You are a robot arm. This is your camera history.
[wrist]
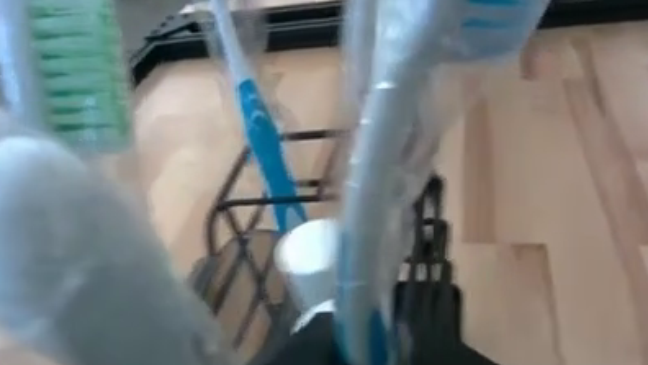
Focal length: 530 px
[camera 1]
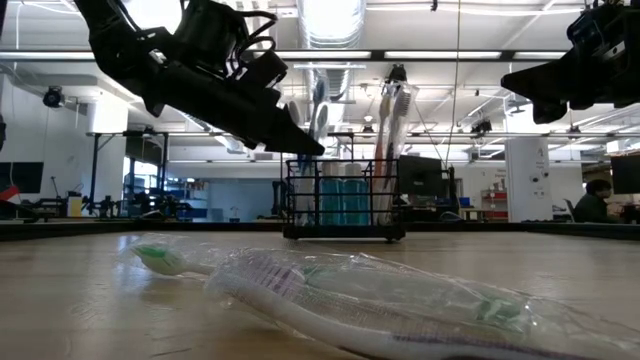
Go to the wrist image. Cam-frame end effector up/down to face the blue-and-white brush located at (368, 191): up
